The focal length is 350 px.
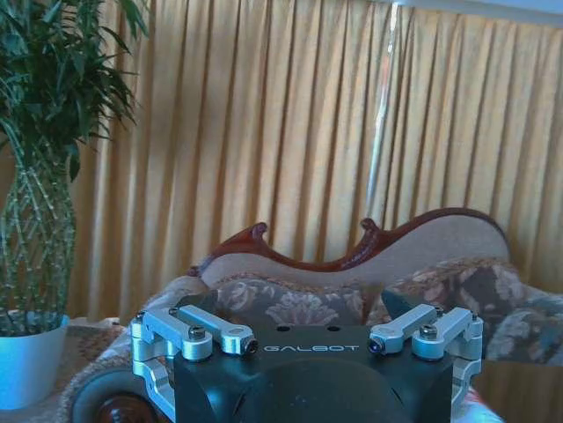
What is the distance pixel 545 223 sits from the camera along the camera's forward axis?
2.480 metres

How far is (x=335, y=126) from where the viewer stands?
2299mm

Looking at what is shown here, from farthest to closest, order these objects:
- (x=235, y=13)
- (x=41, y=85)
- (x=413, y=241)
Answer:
(x=235, y=13) → (x=413, y=241) → (x=41, y=85)

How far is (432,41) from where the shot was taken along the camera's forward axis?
2328 millimetres

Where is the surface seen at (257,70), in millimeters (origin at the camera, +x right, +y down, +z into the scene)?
(-163, -947, 2244)

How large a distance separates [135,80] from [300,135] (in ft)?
3.617

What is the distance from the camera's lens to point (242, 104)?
225.8 centimetres

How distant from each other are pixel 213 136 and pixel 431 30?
163.1 cm

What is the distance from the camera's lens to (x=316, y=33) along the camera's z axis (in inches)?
88.31

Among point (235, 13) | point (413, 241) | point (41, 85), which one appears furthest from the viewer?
point (235, 13)

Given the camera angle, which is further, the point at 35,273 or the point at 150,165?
the point at 150,165

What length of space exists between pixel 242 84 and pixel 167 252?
121.7cm

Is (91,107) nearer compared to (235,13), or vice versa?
(91,107)

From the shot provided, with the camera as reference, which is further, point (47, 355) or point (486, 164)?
point (486, 164)

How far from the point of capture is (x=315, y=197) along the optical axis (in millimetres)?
2334

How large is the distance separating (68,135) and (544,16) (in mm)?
2900

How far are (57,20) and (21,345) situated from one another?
1.373 metres

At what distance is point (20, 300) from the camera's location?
5.145 ft

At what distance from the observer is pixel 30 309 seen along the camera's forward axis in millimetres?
1599

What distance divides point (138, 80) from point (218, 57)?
52.8cm

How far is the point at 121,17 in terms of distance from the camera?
2147mm

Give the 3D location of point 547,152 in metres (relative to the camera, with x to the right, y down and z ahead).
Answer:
(1.880, -0.454, 2.438)

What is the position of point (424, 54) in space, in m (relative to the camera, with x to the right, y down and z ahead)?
(0.960, -1.094, 2.328)
